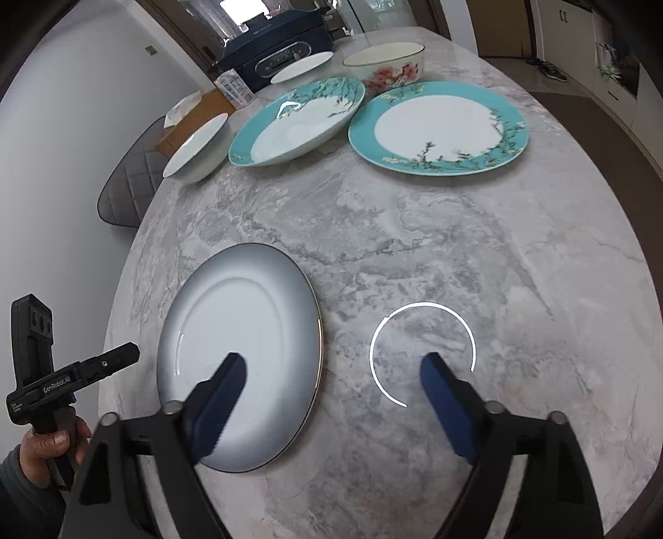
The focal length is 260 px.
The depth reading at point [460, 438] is 6.4 centimetres.
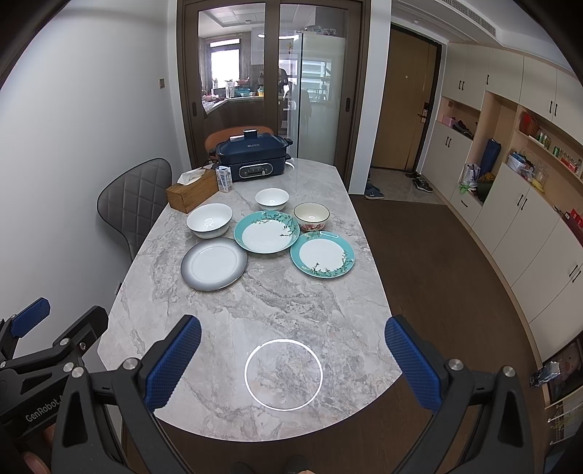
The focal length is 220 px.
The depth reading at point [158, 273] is 62.2 centimetres.
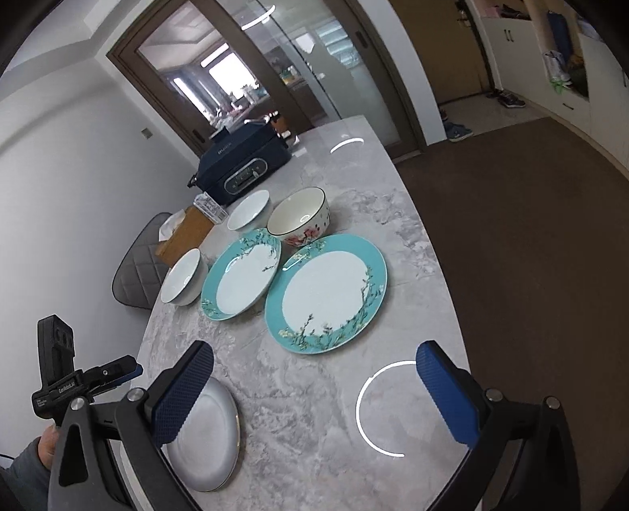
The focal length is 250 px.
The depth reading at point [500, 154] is 128.0 centimetres.
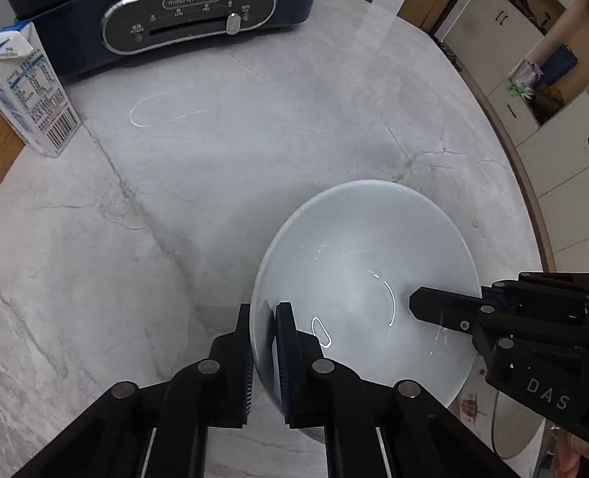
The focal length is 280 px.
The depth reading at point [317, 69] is 24.8 centimetres.
